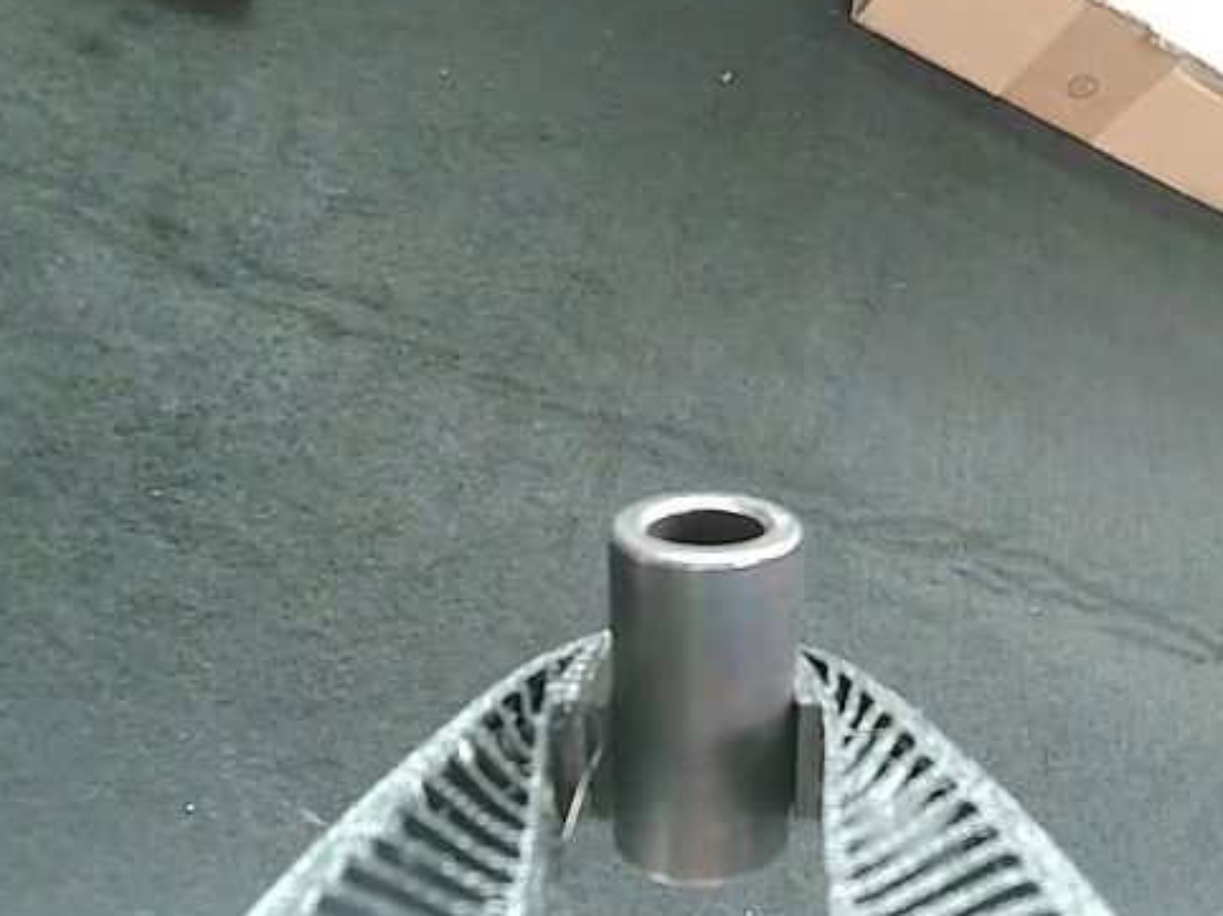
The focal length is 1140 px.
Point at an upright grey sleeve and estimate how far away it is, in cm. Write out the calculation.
Location: (704, 678)
Edges: (613, 687), (793, 690)
Apparent size = √((793 − 613)² + (690 − 687)²) = 180 px
Actual size ≈ 1.9 cm
Depth = focal length × actual size ÷ apparent size = 1140 × 1.9 ÷ 180 = 12.0 cm
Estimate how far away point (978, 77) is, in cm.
40.6
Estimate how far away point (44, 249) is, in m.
0.232
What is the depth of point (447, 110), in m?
0.295
